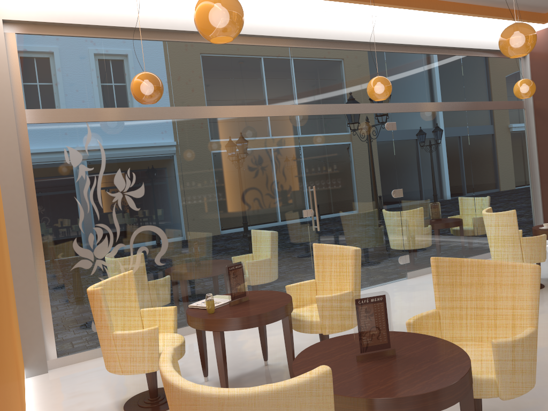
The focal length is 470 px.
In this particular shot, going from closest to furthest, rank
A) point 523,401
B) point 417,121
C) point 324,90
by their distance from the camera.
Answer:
1. point 523,401
2. point 324,90
3. point 417,121

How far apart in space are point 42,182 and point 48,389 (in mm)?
1996

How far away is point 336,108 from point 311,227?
169 cm

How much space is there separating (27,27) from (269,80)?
2.77m

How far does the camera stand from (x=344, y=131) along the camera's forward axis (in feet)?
21.8

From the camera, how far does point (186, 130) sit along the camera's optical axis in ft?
18.2

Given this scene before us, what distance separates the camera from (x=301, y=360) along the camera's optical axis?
2.49 m

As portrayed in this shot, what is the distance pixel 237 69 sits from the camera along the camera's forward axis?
5873 millimetres

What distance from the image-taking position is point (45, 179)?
4832 millimetres

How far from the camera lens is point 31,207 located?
476 centimetres

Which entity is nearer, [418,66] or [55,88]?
[55,88]

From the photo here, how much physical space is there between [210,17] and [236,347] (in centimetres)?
336

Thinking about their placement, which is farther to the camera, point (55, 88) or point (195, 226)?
point (195, 226)

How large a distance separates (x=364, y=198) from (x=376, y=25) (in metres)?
2.49

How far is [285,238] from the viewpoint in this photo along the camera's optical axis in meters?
6.15

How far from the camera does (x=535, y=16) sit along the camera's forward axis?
7874 mm

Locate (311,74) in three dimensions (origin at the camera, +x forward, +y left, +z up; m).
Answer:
(6.38, -0.50, 1.77)

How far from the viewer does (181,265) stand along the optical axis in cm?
549

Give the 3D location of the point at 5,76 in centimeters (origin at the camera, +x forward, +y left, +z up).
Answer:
(460, 261, 125)

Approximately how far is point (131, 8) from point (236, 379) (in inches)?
158

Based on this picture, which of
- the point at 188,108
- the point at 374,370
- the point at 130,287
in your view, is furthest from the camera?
the point at 188,108

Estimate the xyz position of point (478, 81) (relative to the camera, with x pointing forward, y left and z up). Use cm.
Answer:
(796, -342, 208)

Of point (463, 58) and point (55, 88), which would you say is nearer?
point (55, 88)
